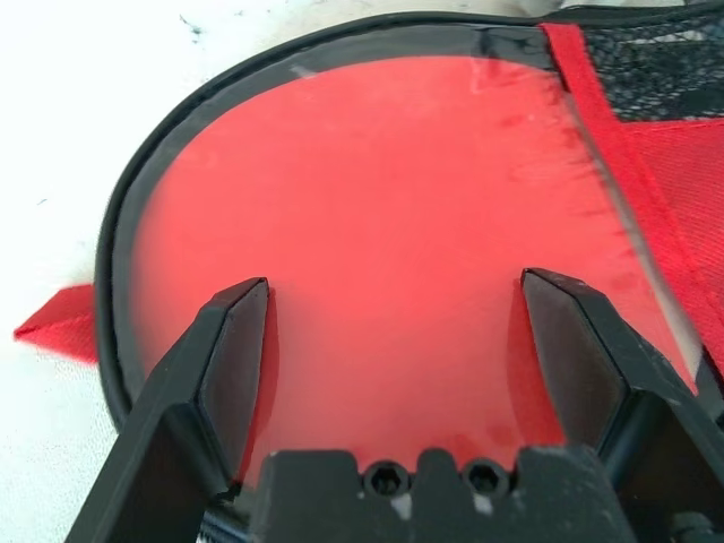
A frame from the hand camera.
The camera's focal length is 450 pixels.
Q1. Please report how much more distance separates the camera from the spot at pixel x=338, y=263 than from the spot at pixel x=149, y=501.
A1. 6.8 cm.

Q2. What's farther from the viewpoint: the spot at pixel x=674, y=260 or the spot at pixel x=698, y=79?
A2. The spot at pixel x=698, y=79.

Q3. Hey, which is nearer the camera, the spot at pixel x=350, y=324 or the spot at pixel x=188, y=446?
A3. The spot at pixel x=188, y=446.

